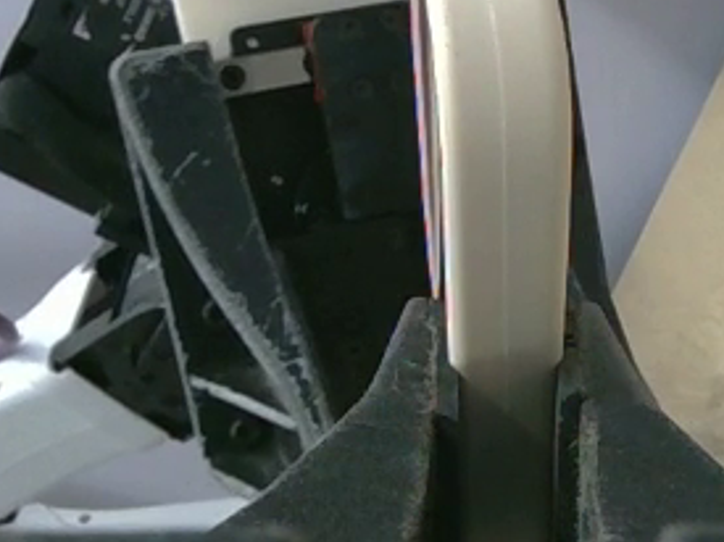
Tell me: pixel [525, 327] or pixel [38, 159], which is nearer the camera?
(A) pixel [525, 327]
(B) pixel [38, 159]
A
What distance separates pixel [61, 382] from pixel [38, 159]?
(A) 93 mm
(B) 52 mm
A
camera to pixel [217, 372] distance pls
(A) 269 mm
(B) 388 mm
A
